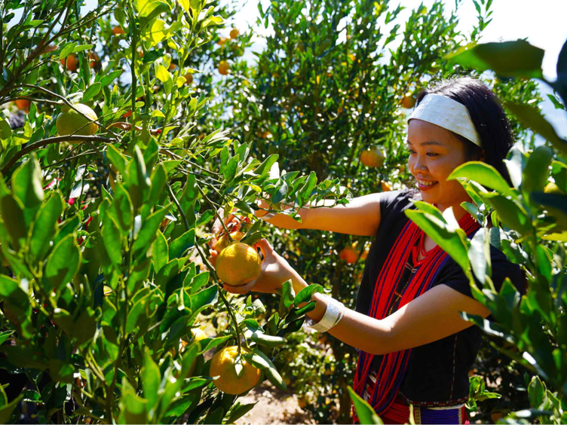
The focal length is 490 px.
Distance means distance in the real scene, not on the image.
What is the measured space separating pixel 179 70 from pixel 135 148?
0.53 metres

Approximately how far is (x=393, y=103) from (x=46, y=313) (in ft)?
7.71

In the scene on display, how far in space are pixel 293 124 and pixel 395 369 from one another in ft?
4.83

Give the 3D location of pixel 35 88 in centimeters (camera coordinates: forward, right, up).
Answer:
(87, -44, 22)

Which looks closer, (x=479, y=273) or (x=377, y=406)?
(x=479, y=273)

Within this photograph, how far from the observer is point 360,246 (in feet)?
8.43

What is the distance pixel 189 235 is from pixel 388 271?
1158mm

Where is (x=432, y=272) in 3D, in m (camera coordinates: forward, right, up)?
(1.45, 0.45, -0.18)

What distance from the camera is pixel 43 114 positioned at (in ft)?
3.43

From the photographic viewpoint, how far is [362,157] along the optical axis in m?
2.51

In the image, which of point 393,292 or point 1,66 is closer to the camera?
point 1,66

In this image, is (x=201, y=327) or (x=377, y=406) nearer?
(x=201, y=327)

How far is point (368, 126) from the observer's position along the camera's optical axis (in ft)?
8.54

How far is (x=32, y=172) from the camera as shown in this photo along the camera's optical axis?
15.1 inches

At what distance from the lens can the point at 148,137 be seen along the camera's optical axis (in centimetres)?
55

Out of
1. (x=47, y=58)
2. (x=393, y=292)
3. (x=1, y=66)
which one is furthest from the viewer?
(x=393, y=292)

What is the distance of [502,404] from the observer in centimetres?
257

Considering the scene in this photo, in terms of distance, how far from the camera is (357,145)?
8.80ft

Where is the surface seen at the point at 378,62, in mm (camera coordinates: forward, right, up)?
(2837, 556, 883)

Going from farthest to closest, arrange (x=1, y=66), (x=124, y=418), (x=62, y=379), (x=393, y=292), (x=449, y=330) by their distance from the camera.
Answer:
(x=393, y=292)
(x=449, y=330)
(x=1, y=66)
(x=62, y=379)
(x=124, y=418)

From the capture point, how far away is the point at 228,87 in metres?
3.30

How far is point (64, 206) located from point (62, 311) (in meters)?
0.46

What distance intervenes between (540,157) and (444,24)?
2451 millimetres
